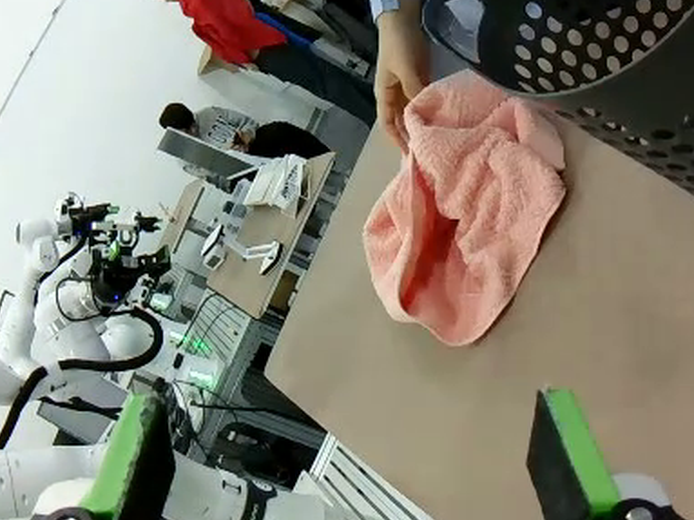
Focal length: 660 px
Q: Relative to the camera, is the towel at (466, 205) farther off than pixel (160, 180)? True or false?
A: False
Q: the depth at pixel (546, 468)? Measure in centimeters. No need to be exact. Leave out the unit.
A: 12
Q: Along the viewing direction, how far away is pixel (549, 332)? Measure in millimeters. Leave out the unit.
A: 577
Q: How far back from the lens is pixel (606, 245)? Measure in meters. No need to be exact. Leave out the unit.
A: 0.56
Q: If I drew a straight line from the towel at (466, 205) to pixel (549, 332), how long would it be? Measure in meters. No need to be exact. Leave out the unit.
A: 0.21
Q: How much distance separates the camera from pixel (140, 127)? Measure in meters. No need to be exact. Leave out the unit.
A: 3.50
